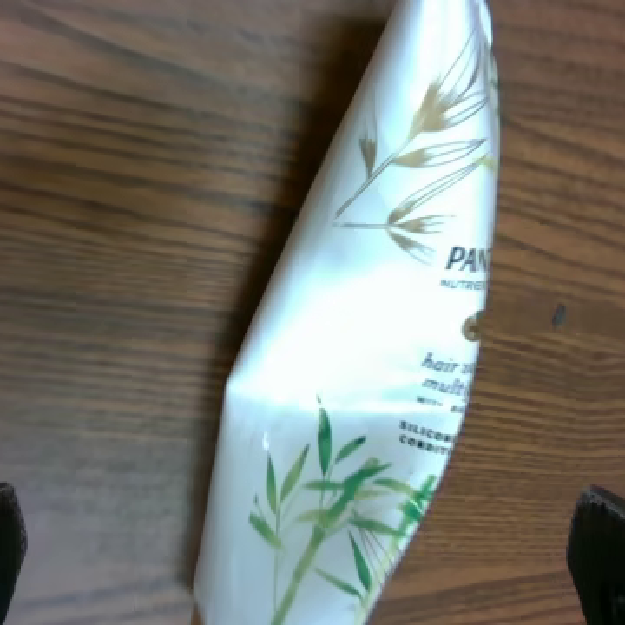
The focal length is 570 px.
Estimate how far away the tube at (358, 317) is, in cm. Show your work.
Physical size ~ 5.3 cm
Endpoints: (270, 286), (476, 358)
Size in pixels = sqrt((476 - 270)**2 + (358 - 286)**2) = 218 px
Distance = focal length * physical size / size in pixels = 570 * 5.3 / 218 = 13.9 cm
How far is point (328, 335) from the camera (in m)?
0.136
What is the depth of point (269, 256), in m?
0.171
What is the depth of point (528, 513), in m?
0.217
